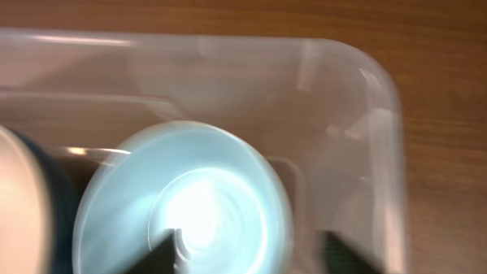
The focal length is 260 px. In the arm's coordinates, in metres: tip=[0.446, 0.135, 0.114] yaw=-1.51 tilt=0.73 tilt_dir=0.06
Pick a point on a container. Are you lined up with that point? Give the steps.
Container: at (297, 93)
Going straight down, the gripper lands at: (258, 234)
Error right in the image ≈ 0.036 m
Error up in the image ≈ 0.127 m
Image right, in the arm's axes = (cos(yaw), sin(yaw)) = (cos(-1.51), sin(-1.51)) = (0.061, -0.998)
Image up, in the arm's axes = (-sin(yaw), cos(yaw)) = (0.998, 0.061)
Move = error right × image right + error up × image up = 0.036 × (0.061, -0.998) + 0.127 × (0.998, 0.061) = (0.129, -0.028) m
Goal = tip + move = (0.446, 0.135) + (0.129, -0.028) = (0.575, 0.107) m
Length of the move = √(0.129² + (-0.028)²) = 0.132 m
Lined up (within 0.02 m)? 0.132 ≥ 0.02, so no
